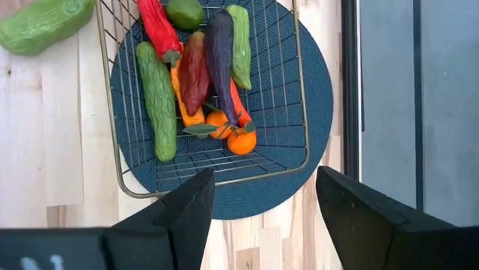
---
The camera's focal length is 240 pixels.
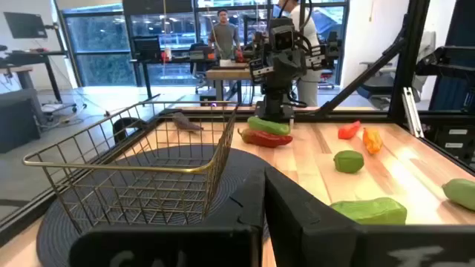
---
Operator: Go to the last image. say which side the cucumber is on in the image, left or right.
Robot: right
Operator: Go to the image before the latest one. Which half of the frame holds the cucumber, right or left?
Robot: left
